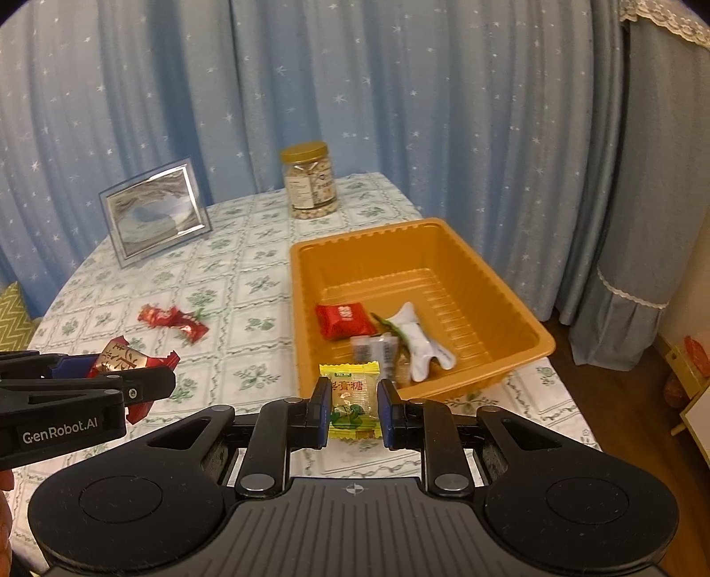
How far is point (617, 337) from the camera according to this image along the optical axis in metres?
1.009

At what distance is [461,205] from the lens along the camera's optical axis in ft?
3.220

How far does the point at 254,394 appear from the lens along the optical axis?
32.5cm

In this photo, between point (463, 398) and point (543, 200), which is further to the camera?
point (543, 200)

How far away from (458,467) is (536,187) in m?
1.270

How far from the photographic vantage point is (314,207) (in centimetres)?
62.2

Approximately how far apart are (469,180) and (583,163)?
483 millimetres

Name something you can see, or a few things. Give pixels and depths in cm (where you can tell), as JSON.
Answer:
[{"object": "dark clear-wrapped snack", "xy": [368, 350]}, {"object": "red packet", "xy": [344, 320], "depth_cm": 35.8}]

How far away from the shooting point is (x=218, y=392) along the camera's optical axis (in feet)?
1.082

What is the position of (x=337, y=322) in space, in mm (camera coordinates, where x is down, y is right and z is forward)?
(15, -17, 355)

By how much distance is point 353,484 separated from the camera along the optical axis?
0.188ft

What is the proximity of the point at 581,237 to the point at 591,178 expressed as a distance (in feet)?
0.827

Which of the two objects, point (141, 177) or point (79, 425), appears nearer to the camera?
point (79, 425)

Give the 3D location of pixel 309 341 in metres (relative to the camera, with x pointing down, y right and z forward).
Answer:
(0.030, -0.039, 0.292)

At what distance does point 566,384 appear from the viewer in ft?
3.652

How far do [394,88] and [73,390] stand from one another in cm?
96.5

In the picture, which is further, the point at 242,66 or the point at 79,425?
the point at 242,66

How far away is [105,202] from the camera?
515 mm
